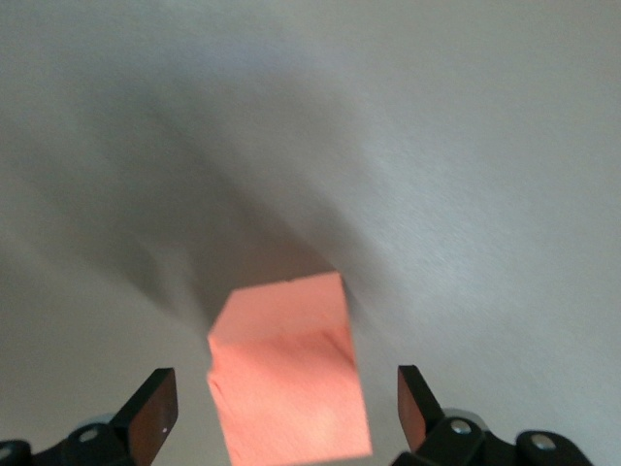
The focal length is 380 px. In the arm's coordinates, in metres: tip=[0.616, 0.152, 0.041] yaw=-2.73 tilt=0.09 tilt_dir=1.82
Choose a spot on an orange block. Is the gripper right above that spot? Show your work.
Orange block: pixel (283, 381)
Going straight down, the gripper lands at: (288, 371)
Offset right in the picture ~ 0.000 m
Offset up in the picture ~ 0.007 m, after correcting for the viewing angle (in raw pixels, the point is below the landing spot)
Picture right, in the arm's axes = (cos(yaw), sin(yaw)) = (cos(-2.73), sin(-2.73)) = (-0.916, -0.400)
Picture up, in the arm's axes = (-sin(yaw), cos(yaw)) = (0.400, -0.916)
Move = offset right * picture right + offset up * picture up = 0.000 * (-0.916, -0.400) + 0.007 * (0.400, -0.916) = (0.003, -0.006) m
New position = tip + move = (0.616, 0.152) + (0.003, -0.006) = (0.619, 0.146) m
Distance to move = sqrt(0.003**2 + (-0.006)**2) = 0.007 m
Lined up (within 0.02 m)? 0.007 < 0.02, so yes
